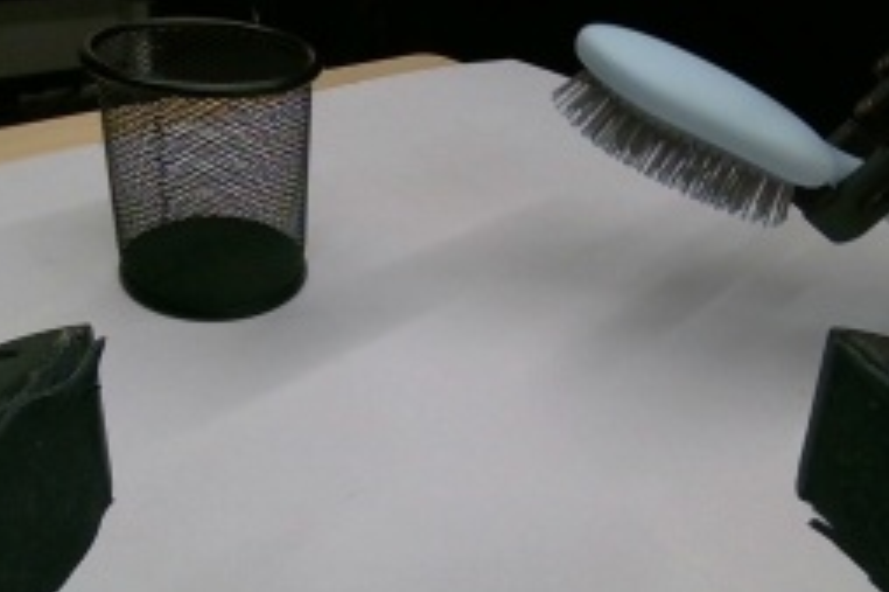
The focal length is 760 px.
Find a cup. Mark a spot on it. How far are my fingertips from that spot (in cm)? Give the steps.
Where the fingertips would meet: at (472, 371), depth ≈ 11.2 cm
Cup: at (218, 232), depth ≈ 29.6 cm
Ahead = object depth − fingertip depth = 29.6 − 11.2 = 18.4 cm
Right of the fingertips ≈ -8.2 cm
Down from the fingertips ≈ -5.0 cm
Distance = √(ahead² + right² + down²) = √(18.4² + (-8.2)² + (-5.0)²) = 20.8 cm
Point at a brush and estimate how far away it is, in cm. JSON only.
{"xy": [659, 106], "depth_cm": 28.6}
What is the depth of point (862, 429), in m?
0.09
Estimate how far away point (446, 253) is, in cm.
38.6
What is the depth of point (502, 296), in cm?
36.1
